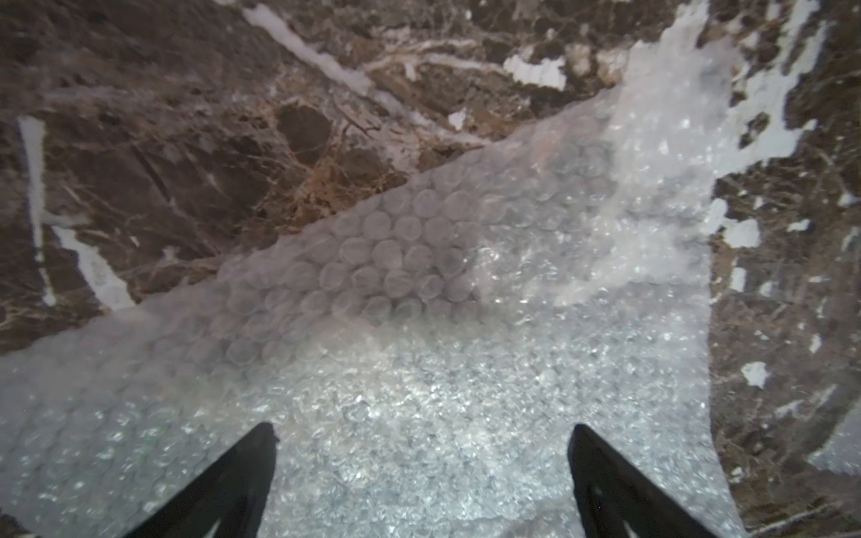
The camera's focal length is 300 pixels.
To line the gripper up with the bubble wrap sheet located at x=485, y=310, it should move 3 cm right and 1 cm up.
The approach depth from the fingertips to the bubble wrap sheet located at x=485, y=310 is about 4 cm.
